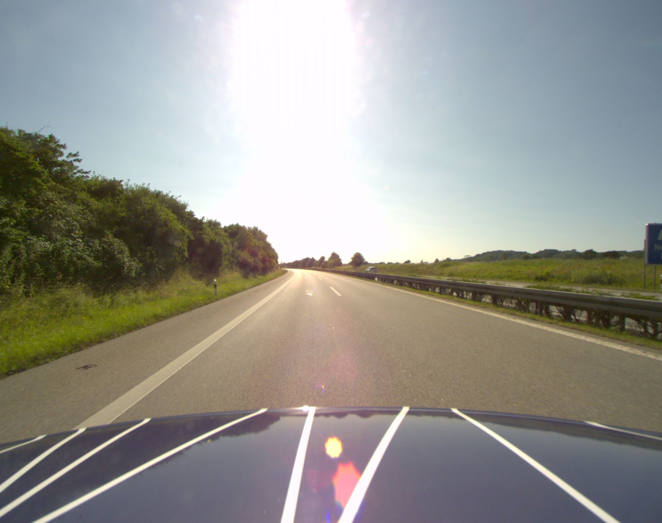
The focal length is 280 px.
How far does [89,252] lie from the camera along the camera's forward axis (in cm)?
1134

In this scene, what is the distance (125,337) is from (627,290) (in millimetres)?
29231

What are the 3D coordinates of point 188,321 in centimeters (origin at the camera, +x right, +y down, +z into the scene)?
(-466, 195, 860)

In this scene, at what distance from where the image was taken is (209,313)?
10.0 meters

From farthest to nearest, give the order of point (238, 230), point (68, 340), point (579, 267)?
point (238, 230) > point (579, 267) > point (68, 340)

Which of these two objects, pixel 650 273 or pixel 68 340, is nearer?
pixel 68 340

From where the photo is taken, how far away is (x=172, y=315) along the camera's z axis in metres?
8.97

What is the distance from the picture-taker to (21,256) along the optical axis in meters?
8.53

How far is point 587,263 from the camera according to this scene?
3006 cm

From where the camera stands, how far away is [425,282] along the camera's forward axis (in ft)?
48.9

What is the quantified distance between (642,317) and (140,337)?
1067 cm

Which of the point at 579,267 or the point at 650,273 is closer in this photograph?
the point at 650,273

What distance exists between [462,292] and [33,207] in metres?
17.2

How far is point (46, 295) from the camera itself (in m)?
9.09

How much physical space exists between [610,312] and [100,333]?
36.7 feet

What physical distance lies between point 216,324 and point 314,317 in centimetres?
300

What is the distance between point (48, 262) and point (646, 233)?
3052 cm

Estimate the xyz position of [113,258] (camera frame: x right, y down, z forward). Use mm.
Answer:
(-10047, -119, 12021)

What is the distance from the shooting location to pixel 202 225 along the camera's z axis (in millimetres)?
25623

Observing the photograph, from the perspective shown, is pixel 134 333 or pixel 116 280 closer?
pixel 134 333

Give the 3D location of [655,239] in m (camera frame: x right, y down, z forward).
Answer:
(19.36, -1.29, 17.98)

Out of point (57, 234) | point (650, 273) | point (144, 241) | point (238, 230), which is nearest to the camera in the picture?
point (57, 234)

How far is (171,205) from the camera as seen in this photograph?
22320 millimetres
